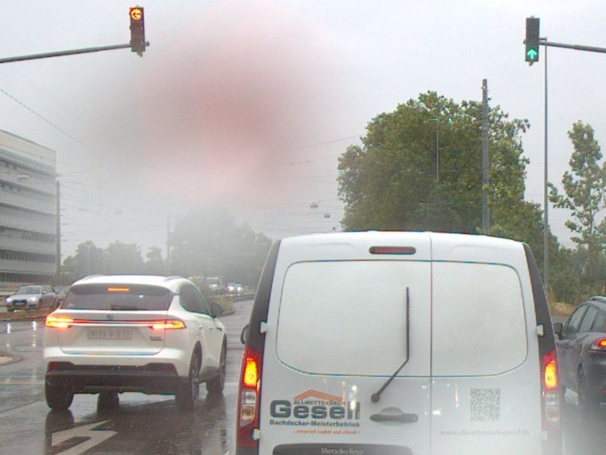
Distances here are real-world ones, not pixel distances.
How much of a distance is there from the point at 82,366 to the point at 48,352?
1.56 feet

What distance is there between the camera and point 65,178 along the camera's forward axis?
1453 centimetres

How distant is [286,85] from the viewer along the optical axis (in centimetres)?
584

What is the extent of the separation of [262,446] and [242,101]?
5.28 feet

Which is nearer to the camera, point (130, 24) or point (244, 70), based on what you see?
point (244, 70)

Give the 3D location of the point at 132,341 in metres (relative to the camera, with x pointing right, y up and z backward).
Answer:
(-2.04, -1.32, -14.36)

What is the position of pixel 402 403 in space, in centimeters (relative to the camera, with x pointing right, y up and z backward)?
(49, -83, -570)

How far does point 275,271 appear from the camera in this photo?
5888mm

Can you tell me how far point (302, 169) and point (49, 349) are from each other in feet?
30.8

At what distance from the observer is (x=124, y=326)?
14380 millimetres

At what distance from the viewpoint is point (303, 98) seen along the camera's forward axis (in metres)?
5.88

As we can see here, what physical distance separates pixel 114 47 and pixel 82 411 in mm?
10634

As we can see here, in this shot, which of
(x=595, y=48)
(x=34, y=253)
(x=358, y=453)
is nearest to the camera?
(x=358, y=453)

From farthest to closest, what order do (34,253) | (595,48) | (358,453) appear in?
(595,48) → (34,253) → (358,453)

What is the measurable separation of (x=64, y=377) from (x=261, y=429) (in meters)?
9.07

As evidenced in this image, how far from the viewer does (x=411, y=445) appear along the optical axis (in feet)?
18.6

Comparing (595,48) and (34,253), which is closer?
(34,253)

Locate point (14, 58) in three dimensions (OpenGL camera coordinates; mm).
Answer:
(-5532, 3095, -23588)

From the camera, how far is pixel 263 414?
5.76 metres

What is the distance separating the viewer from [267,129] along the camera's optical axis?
230 inches

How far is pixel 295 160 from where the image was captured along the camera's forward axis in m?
5.80

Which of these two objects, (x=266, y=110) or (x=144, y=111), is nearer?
(x=266, y=110)

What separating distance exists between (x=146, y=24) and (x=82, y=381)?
1032 cm
